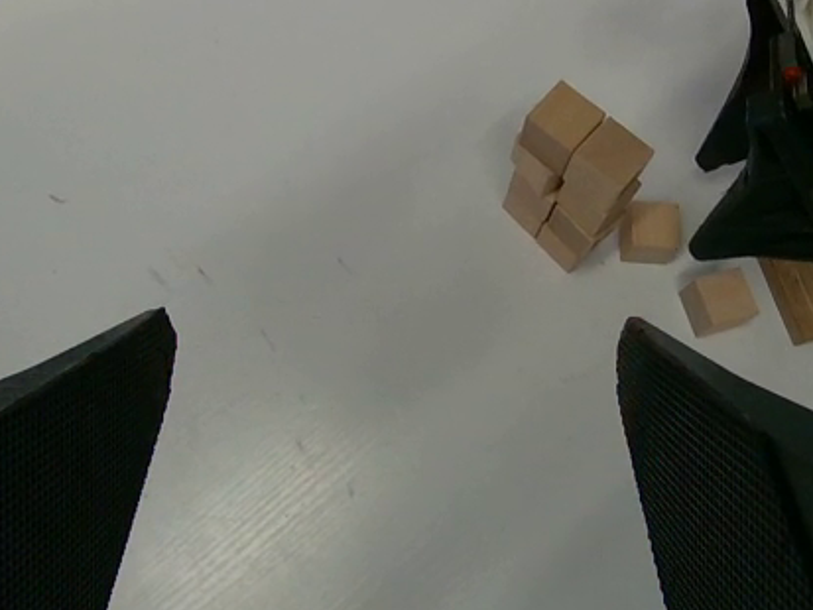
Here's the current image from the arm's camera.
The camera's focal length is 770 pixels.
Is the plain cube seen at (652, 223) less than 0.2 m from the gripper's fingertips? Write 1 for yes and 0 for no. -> 0
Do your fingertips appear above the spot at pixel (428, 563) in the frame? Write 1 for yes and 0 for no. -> 1
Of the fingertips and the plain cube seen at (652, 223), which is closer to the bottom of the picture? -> the fingertips
